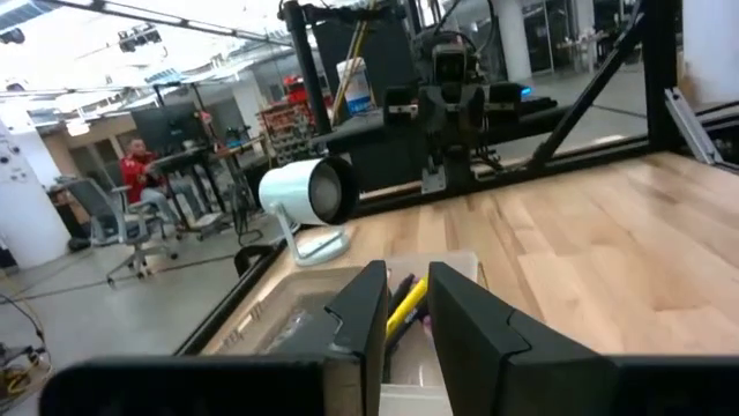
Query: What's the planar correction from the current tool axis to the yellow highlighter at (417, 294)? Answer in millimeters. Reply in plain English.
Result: To line the gripper up with the yellow highlighter at (417, 294) in its own frame, it should move 34 millimeters to the right and 151 millimeters down.
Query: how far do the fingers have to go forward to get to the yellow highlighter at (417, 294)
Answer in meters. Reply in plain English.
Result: Projected onto the approach axis, the distance from the fingertips to the yellow highlighter at (417, 294) comes to 0.230 meters.
